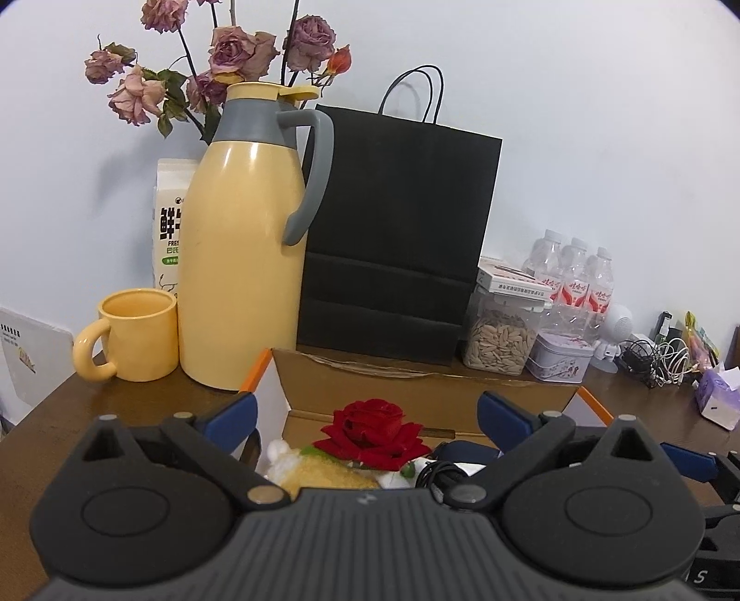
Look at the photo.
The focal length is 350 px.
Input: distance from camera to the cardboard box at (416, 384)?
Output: approximately 0.312 m
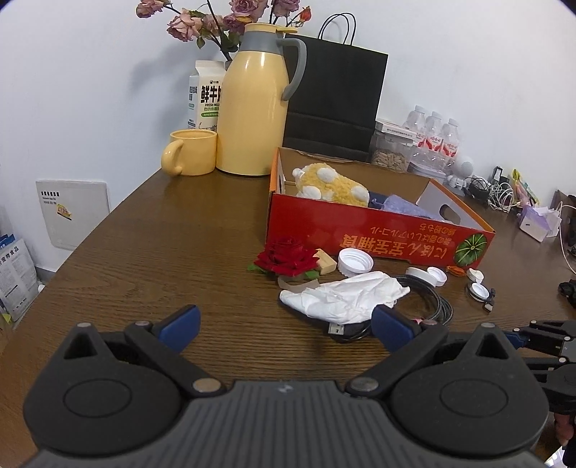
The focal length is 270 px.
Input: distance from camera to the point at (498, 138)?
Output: approximately 0.689 m
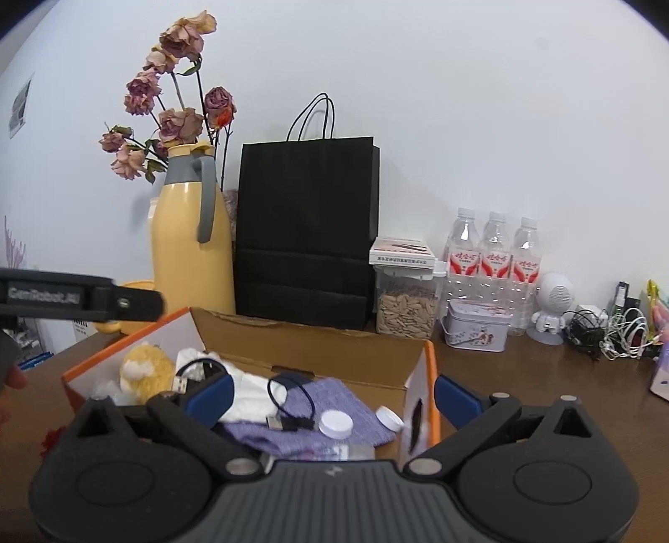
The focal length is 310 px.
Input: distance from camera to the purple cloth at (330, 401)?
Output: approximately 0.279 m
